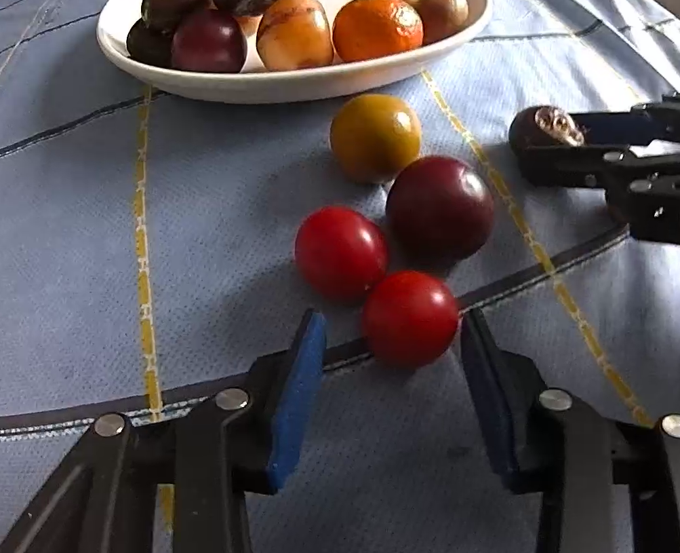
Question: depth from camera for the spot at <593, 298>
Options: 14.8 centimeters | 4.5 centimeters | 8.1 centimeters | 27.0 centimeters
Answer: 14.8 centimeters

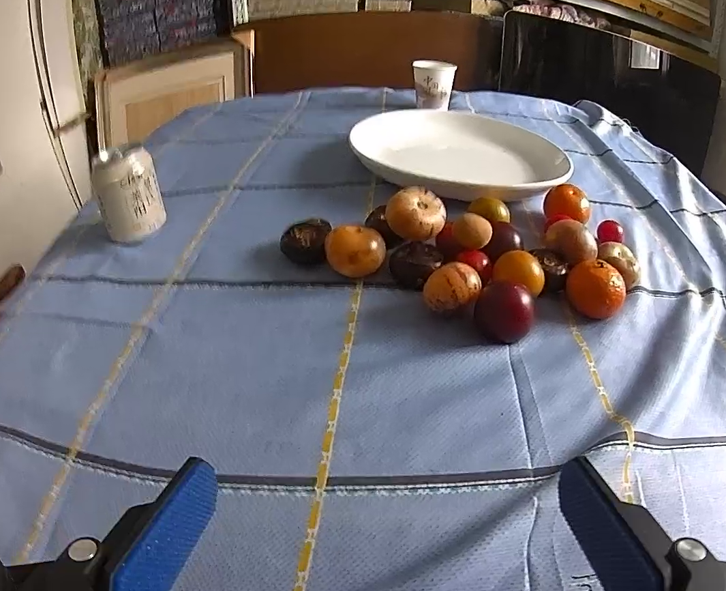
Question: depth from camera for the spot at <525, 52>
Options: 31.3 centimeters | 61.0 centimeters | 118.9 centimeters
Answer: 118.9 centimeters

